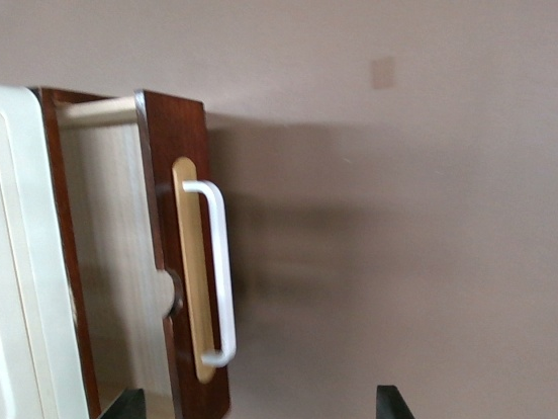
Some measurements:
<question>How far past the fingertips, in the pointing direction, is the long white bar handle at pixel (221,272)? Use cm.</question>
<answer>18.6 centimeters</answer>
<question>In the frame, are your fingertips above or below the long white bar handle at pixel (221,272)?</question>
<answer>below</answer>
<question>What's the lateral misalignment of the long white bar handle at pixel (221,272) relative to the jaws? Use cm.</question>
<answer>left 4.4 centimeters</answer>
